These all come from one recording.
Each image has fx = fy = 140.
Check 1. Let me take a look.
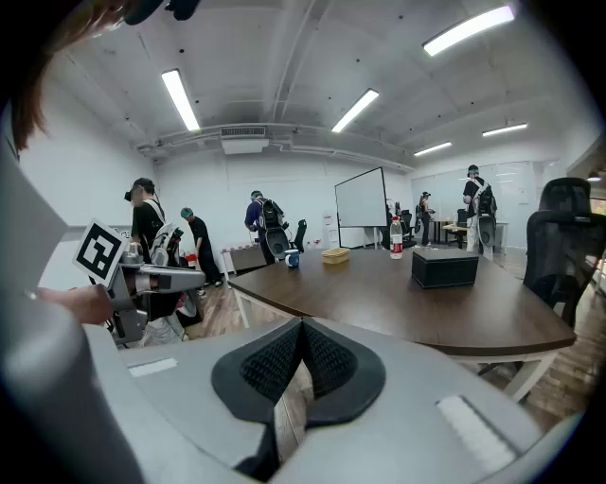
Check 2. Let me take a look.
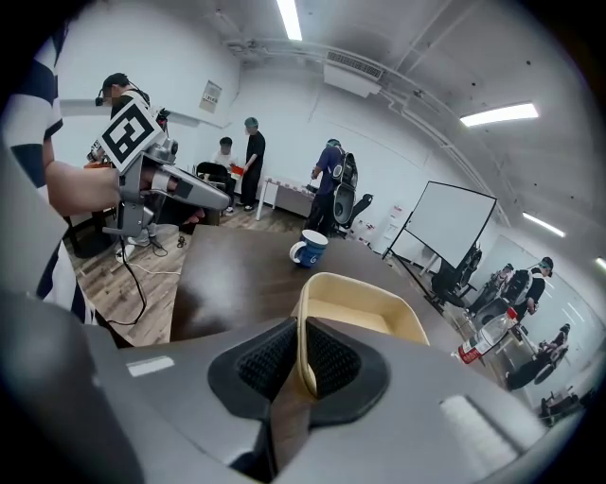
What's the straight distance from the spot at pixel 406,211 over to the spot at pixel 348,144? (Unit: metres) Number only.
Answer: 2.10
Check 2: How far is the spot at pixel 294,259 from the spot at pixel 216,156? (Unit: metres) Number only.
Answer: 2.81
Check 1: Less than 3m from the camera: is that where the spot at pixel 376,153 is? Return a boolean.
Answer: False
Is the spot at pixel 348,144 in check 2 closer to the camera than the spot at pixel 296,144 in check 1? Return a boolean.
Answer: True
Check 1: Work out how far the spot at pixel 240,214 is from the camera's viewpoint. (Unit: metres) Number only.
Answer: 3.29
